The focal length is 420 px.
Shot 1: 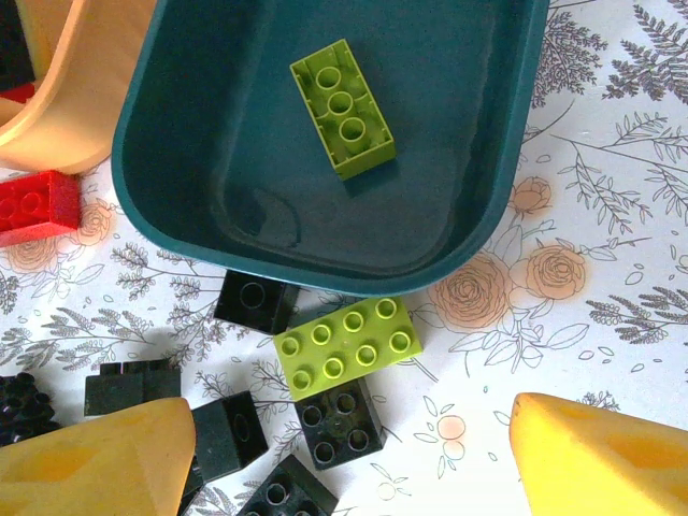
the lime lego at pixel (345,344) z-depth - 19.2cm
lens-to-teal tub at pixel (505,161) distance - 14.6cm
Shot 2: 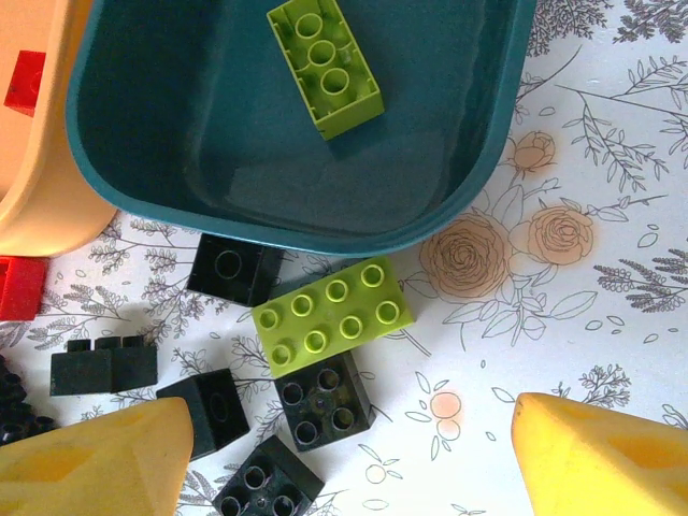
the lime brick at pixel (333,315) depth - 17.5cm
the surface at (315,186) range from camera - 20.2cm
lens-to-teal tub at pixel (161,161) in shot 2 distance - 20.1cm
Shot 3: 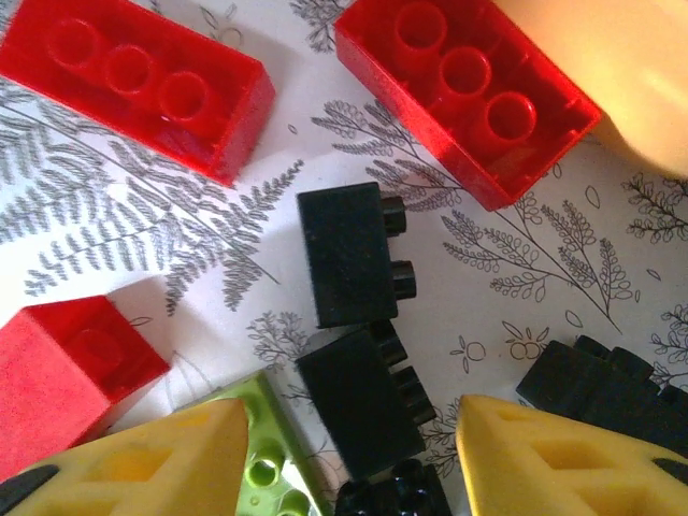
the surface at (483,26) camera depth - 10.5cm
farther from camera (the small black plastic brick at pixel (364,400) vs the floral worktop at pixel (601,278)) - the floral worktop
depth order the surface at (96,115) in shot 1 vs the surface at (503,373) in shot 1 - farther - the surface at (96,115) in shot 1
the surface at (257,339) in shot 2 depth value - 20.0cm
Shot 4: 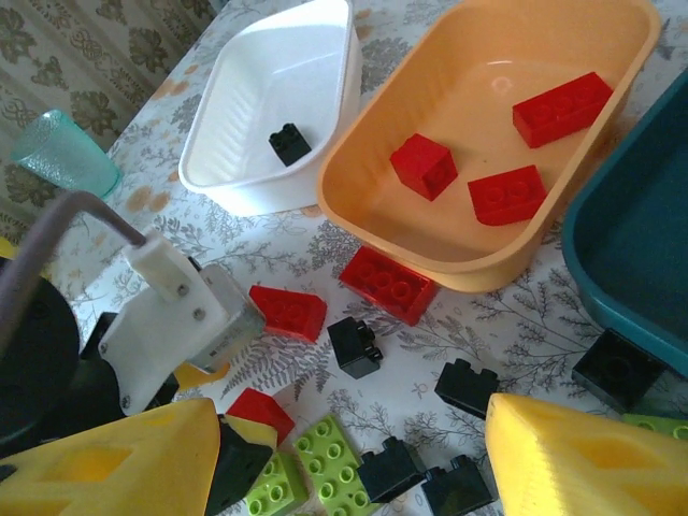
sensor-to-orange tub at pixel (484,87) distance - 37.6cm
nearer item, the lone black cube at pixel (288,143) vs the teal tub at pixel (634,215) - the teal tub
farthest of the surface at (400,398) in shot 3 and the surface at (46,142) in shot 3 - the surface at (46,142) in shot 3
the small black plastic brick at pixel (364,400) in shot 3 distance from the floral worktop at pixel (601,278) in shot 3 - 8.2cm
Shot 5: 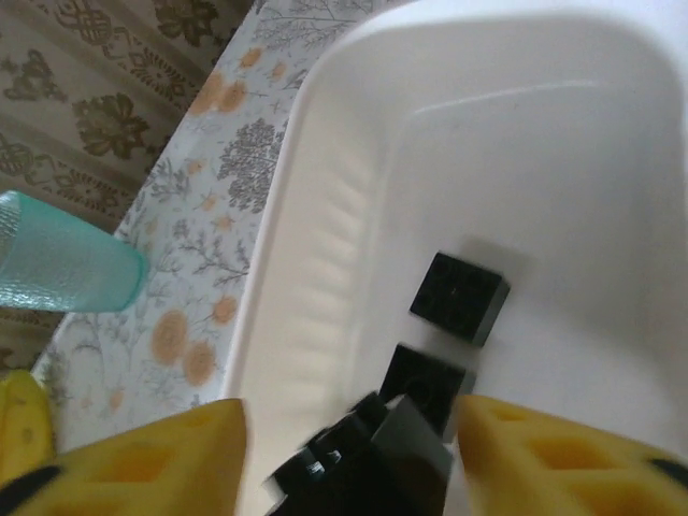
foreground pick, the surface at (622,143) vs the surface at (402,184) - the surface at (622,143)
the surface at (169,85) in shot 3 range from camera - 10.5cm
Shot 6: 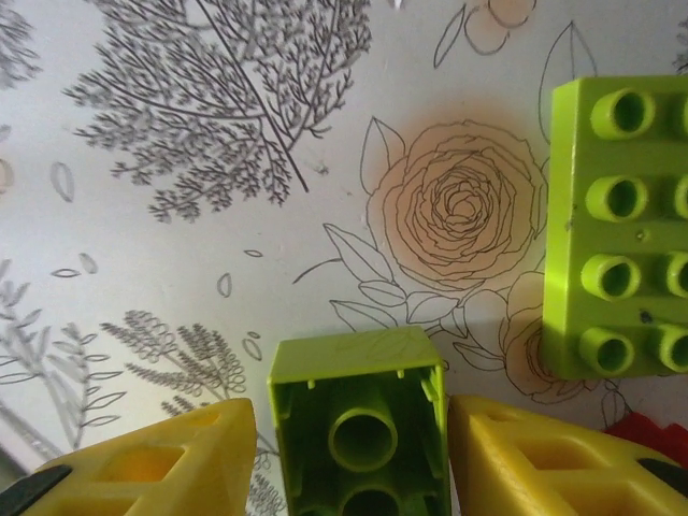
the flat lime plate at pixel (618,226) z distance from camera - 8.5cm
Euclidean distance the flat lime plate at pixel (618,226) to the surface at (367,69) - 6.1cm
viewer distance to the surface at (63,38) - 8.3cm
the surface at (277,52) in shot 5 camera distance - 34.2cm
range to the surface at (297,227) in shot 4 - 38.7cm
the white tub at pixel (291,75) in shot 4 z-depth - 50.5cm
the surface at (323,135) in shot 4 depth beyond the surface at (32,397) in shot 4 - 30.6cm
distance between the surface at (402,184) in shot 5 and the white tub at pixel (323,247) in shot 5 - 5.9cm
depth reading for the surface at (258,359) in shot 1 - 21.7cm
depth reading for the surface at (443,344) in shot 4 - 28.4cm
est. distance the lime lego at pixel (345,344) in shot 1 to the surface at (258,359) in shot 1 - 5.3cm
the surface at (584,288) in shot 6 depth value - 8.7cm
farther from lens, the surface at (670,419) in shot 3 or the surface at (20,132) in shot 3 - the surface at (20,132) in shot 3
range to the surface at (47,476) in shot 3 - 6.0cm
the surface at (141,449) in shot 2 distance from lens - 7.3cm
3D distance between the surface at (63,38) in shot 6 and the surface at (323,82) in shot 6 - 5.2cm
